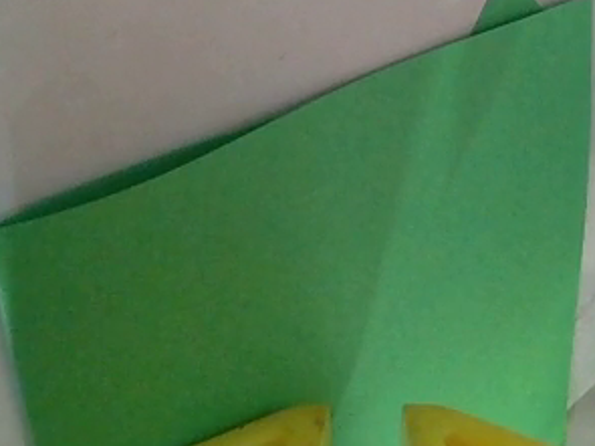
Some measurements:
* **the surface at column 51, row 69 distance from viewpoint:** 62 millimeters.
* **estimated depth of the surface at column 392, row 31:** 90 millimeters.
* **the surface at column 394, row 184 → the surface at column 392, row 31 length:** 18 millimeters.
